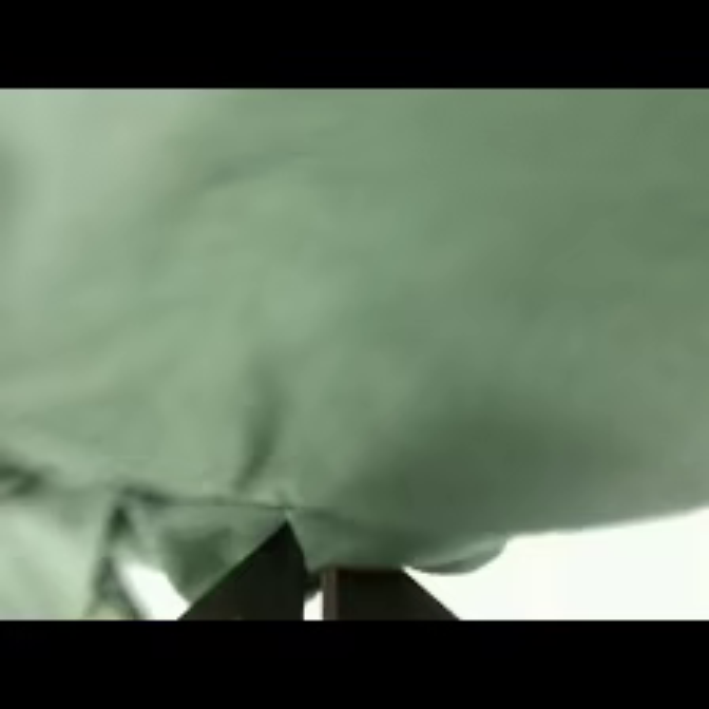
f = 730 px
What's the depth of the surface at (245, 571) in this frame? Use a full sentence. The camera's distance to the surface at (245, 571) comes out to 15.1 cm.
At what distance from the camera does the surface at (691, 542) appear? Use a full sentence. In this image, the depth of the surface at (691, 542) is roughly 15.0 cm.
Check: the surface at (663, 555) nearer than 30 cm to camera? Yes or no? yes
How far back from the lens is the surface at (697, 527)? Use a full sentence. The range from the camera to the surface at (697, 527) is 14.8 cm.
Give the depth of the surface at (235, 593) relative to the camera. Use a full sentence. The estimated depth of the surface at (235, 593) from the camera is 14.0 cm.
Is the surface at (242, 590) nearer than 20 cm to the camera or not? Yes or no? yes
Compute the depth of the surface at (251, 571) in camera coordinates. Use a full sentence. The distance from the camera to the surface at (251, 571) is 15.1 cm.
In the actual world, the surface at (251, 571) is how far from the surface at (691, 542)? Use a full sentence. The actual distance between the surface at (251, 571) and the surface at (691, 542) is close to 9.1 cm.
